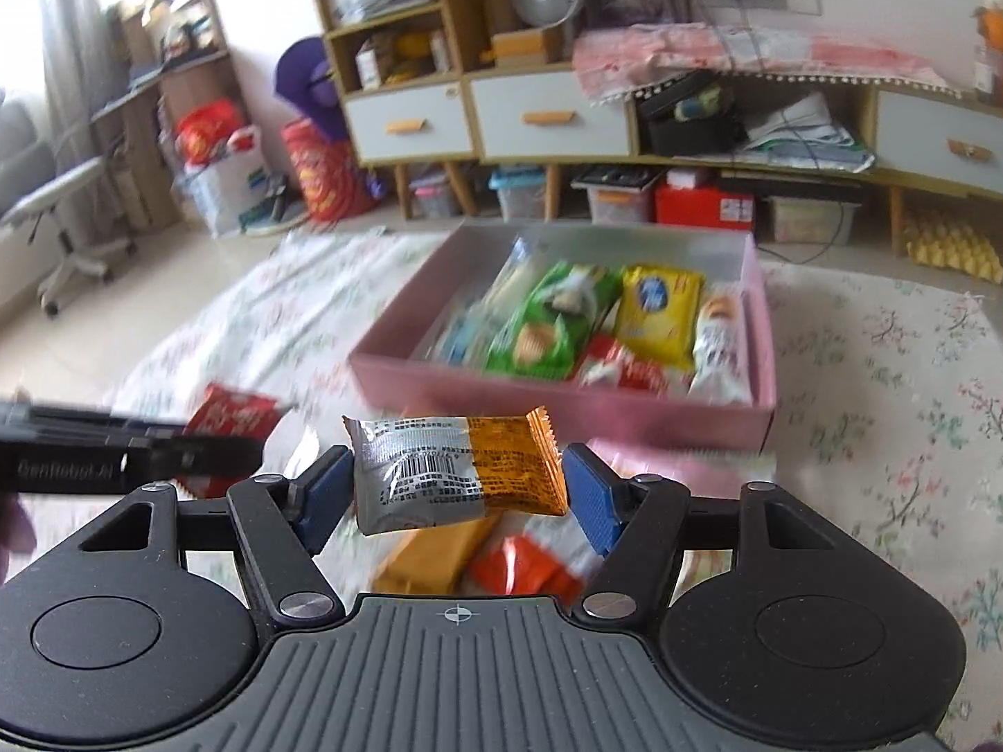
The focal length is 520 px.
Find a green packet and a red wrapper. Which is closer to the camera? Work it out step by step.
Green packet: at (545, 337), depth ~ 31.4 cm
Red wrapper: at (229, 413), depth ~ 21.9 cm
Depths: 21.9 < 31.4
Answer: red wrapper
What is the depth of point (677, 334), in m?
0.314
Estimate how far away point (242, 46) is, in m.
1.691
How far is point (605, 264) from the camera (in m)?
0.426
